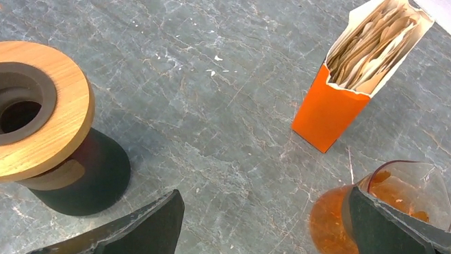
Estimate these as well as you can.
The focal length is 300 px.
Work out how far the orange box at column 333, row 104 is from the camera's viewpoint.
[A] 11 centimeters
[B] 18 centimeters
[C] 28 centimeters
C
Is the orange box at column 333, row 104 on the left or right of the gripper as seen in the photo?
[A] right
[B] left
A
